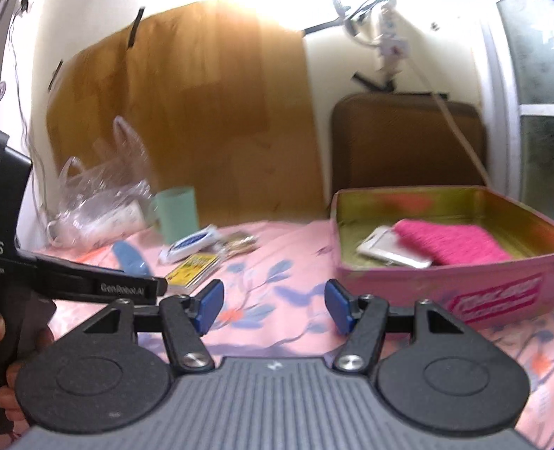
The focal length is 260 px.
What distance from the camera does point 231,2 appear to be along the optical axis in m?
0.404

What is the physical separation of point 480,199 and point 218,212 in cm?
54.1

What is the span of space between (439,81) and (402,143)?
18.2 centimetres

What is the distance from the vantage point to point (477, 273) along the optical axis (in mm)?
153

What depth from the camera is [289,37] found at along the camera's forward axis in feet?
1.379

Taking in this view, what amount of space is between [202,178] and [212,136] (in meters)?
0.093

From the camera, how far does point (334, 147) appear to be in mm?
482

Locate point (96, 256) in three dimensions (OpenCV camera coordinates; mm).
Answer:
(-355, 62, 426)

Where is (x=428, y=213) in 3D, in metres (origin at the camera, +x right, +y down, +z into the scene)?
(0.282, -0.022, 0.432)

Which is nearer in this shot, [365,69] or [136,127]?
[365,69]

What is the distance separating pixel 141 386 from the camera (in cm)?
4.2

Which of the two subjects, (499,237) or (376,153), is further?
(376,153)

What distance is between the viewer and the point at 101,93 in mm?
496

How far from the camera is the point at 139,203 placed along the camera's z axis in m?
0.516

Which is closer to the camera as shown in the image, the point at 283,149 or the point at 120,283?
the point at 120,283

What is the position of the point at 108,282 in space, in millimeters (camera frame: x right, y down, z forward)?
(-104, 36, 135)

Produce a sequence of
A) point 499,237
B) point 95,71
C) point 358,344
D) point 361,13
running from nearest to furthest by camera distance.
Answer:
point 358,344, point 499,237, point 361,13, point 95,71

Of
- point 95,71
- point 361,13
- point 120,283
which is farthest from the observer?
point 95,71

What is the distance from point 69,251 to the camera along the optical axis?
1.527 feet

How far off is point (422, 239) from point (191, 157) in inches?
18.07

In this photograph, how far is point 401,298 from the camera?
0.173 m

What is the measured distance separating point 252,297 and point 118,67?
620 mm

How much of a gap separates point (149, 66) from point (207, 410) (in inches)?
25.38
